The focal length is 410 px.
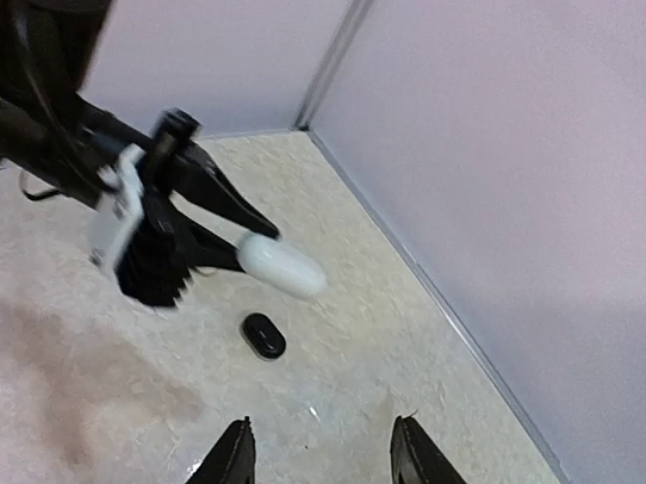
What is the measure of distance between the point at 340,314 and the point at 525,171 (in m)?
0.36

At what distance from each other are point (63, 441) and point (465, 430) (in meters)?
0.54

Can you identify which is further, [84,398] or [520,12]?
[520,12]

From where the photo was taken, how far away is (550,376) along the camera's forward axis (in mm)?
587

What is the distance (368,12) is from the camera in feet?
2.32

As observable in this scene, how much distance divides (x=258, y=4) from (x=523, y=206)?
0.55 meters

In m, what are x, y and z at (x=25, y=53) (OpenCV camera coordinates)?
(-0.146, -0.091, 0.147)

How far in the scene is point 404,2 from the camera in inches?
25.34

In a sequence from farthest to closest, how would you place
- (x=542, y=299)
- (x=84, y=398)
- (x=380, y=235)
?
1. (x=380, y=235)
2. (x=542, y=299)
3. (x=84, y=398)

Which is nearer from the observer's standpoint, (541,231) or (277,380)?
(277,380)

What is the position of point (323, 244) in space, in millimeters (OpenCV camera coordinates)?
(1, 5, 678)

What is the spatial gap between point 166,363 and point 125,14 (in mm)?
492

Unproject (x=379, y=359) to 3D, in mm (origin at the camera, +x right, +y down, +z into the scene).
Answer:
(83, 172, 578)

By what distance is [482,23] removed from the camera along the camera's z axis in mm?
549

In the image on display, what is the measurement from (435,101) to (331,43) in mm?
270

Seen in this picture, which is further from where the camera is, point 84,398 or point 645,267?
point 645,267

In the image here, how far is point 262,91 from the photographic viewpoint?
784mm

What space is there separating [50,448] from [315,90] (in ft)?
2.65

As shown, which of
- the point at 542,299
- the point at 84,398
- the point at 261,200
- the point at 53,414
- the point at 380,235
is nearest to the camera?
the point at 53,414

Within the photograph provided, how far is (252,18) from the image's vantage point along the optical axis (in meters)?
0.62

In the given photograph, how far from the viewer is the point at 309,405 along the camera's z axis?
48.8 centimetres

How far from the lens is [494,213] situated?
0.62 m

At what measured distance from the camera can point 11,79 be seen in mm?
159
